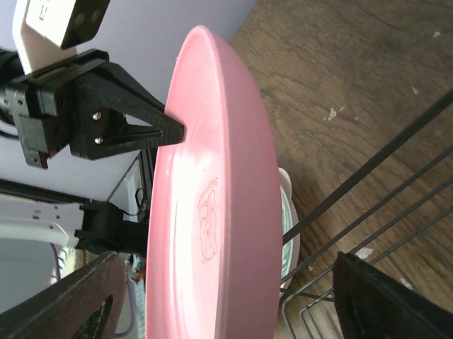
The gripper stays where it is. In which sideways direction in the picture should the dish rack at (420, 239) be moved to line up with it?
left
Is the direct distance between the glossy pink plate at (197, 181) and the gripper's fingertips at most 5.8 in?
yes
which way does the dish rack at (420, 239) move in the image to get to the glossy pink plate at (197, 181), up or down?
up
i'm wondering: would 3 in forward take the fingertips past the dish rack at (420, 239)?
no
